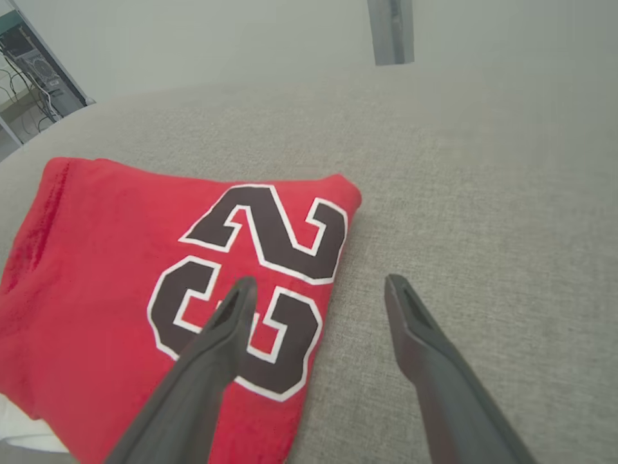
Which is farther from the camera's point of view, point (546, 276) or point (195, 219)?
point (195, 219)

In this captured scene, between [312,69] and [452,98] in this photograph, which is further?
[312,69]

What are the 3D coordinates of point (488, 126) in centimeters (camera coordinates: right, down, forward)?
(11.5, -6.8, 20.6)

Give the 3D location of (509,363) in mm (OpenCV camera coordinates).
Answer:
(75, 49, 112)

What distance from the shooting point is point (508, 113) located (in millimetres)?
212

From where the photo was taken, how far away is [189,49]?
30.07 inches

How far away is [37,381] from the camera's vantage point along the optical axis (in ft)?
0.469

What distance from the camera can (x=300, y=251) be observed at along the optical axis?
137 millimetres

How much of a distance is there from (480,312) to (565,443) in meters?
0.051

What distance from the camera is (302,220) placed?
14.5 centimetres

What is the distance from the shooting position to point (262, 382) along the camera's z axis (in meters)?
0.118

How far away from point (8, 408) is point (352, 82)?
1.116ft

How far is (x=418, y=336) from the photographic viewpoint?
0.081 metres

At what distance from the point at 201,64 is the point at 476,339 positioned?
0.853 meters

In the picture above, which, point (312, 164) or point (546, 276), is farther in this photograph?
point (312, 164)

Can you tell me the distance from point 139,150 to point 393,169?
26.6 centimetres

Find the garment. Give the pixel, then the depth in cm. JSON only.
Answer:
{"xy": [99, 258], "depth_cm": 17.3}

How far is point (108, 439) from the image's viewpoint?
0.390 feet
